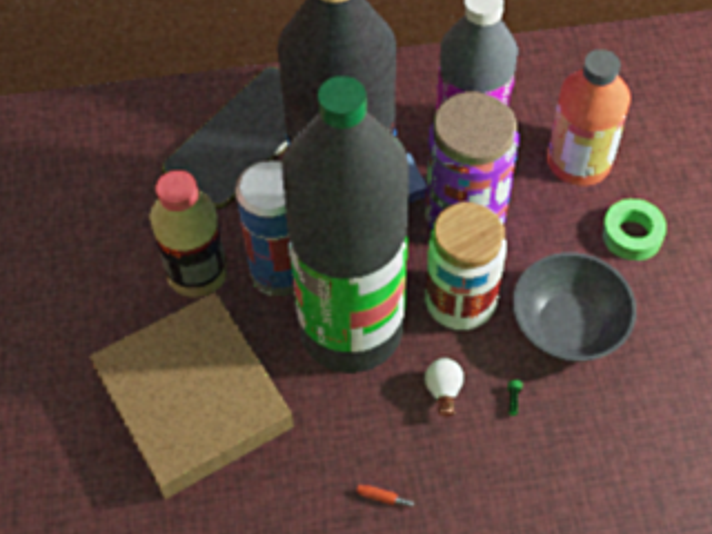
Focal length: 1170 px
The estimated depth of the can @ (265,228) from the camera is ninety-two centimetres.
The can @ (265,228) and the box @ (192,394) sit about fifteen centimetres from each other.
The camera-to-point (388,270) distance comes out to eighty-six centimetres.
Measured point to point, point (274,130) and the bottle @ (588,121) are thirty centimetres apart.
